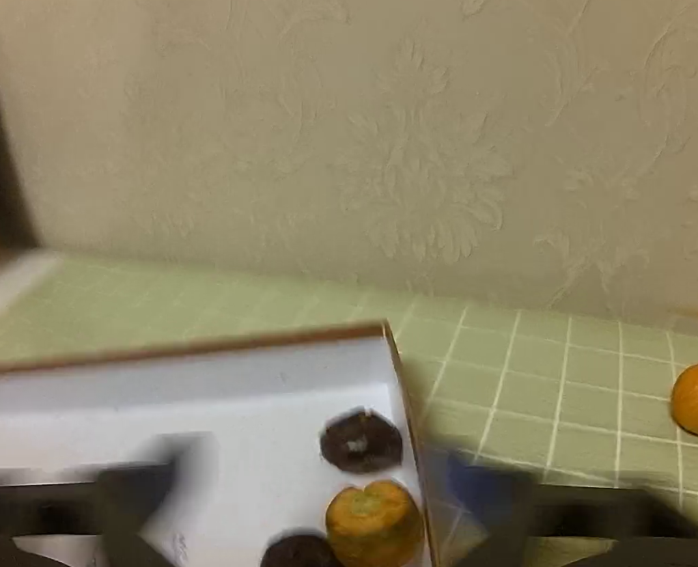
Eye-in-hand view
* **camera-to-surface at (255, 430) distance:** 11.0 inches
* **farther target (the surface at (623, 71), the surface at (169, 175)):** The surface at (169, 175)
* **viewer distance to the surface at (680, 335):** 12.2 inches
